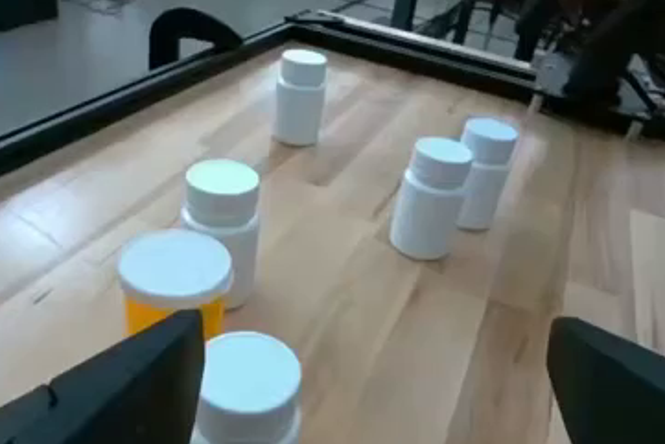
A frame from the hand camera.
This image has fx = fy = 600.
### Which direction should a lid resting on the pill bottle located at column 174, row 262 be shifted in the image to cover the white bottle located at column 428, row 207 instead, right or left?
right

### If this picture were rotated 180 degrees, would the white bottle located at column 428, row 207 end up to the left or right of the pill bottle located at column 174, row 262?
left

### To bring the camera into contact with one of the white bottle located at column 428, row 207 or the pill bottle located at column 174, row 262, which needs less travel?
the pill bottle

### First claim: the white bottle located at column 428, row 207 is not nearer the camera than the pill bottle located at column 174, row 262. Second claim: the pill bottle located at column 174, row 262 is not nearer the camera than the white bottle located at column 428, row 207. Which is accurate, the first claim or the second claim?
the first claim

